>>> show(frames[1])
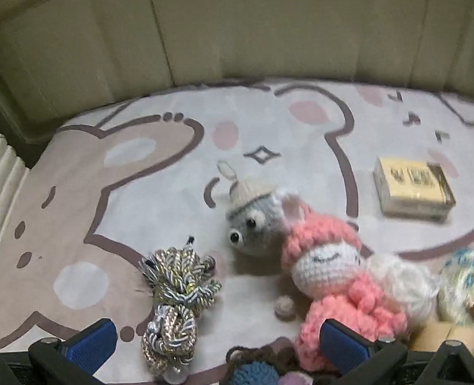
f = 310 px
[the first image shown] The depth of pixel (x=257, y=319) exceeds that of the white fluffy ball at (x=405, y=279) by 2.0 inches.
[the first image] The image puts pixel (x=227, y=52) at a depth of 15.3 inches.
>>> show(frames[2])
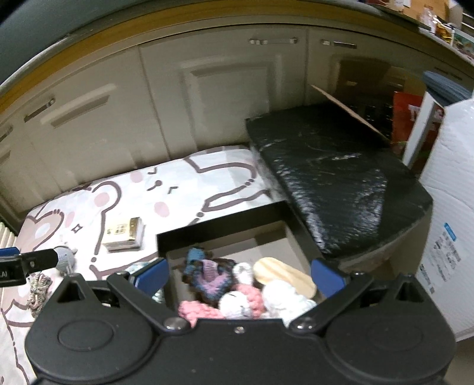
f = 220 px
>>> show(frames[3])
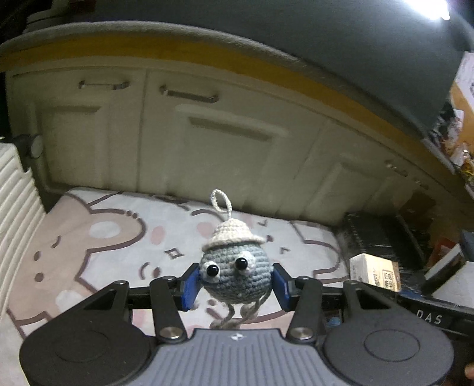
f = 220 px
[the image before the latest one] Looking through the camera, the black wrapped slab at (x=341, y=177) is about 12.8 inches away.
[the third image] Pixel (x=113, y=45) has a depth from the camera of 9.1 inches.
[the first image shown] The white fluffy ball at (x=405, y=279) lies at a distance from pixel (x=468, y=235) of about 6.3 inches.
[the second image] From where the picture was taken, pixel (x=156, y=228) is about 15.3 inches away.
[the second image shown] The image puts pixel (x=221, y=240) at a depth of 13.5 inches.
